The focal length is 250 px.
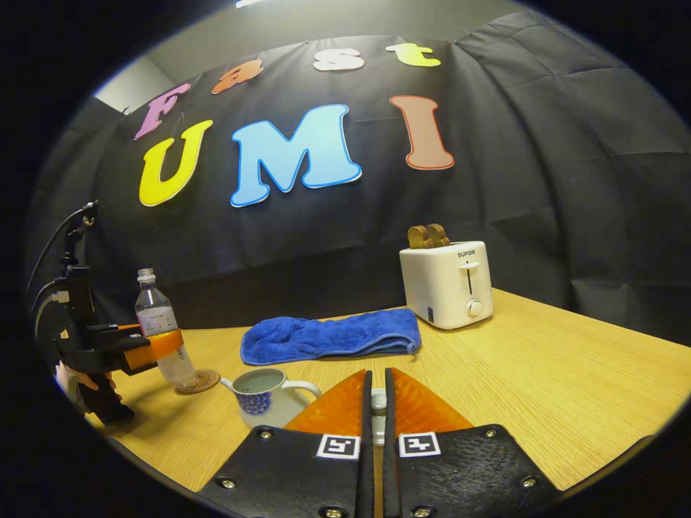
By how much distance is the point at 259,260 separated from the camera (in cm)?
61.4

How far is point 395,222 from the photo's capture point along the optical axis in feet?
2.026

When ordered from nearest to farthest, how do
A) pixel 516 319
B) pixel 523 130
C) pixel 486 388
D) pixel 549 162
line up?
pixel 486 388 < pixel 516 319 < pixel 549 162 < pixel 523 130

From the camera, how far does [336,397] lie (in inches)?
3.94

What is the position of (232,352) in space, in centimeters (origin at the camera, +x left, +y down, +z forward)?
(24.8, 21.8, 42.7)

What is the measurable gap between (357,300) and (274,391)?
0.462 m

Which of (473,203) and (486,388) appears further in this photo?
(473,203)

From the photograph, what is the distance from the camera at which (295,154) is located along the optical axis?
601 millimetres

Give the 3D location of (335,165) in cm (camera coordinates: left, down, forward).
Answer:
(3.4, -28.9, 60.1)

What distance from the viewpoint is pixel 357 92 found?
612mm

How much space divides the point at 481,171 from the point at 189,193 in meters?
0.923

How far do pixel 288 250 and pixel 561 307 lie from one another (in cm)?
77.1

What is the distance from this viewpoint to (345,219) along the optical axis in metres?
0.611

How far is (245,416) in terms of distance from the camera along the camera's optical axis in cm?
16.3

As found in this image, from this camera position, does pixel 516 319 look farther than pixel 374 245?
No

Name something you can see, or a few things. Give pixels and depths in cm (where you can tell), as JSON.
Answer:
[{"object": "wooden table", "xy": [568, 397]}, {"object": "folded blue cloth", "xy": [330, 336], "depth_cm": 40.0}, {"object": "teapot lid", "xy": [377, 400]}, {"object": "white teapot", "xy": [266, 393], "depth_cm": 16.6}, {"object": "bottle", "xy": [155, 322]}, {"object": "white toaster", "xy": [448, 283], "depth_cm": 36.2}]

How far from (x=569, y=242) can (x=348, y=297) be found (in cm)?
62.6

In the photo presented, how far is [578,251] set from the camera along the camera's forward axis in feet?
1.224
